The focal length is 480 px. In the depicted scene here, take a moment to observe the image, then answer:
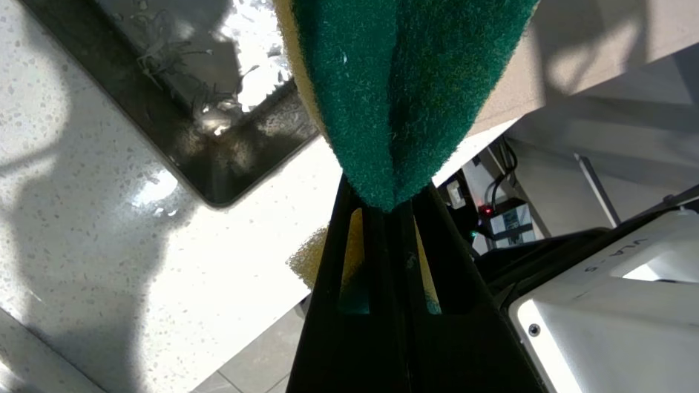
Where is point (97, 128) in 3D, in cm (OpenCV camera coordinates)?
(-17.4, -4.7, 32.9)

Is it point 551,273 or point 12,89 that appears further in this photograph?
point 551,273

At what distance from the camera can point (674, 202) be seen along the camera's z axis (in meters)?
0.479

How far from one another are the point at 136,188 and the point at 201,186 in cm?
4.8

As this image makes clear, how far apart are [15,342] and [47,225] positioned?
8.3 centimetres

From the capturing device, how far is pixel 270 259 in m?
0.387

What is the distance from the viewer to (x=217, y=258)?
1.230ft

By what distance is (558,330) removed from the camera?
0.396 m

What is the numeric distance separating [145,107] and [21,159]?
0.179 metres

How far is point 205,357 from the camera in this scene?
15.49 inches

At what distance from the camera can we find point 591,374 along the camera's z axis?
37.7cm

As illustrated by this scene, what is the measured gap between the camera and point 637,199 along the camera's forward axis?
87.8 cm

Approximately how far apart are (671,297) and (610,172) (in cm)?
67.5

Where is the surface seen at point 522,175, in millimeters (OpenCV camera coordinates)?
(459, -57, 1296)

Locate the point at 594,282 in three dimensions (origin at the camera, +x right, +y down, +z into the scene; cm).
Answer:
(19.3, 6.9, 38.5)

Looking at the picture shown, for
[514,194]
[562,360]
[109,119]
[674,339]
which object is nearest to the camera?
[674,339]

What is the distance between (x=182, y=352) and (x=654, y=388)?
337mm

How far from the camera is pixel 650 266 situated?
0.402 metres

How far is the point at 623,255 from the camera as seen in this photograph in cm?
41.4

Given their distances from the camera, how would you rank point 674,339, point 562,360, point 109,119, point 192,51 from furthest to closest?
1. point 192,51
2. point 562,360
3. point 109,119
4. point 674,339

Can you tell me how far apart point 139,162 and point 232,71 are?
0.241m

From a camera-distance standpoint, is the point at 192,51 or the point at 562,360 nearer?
the point at 562,360

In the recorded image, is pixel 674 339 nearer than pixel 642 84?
Yes
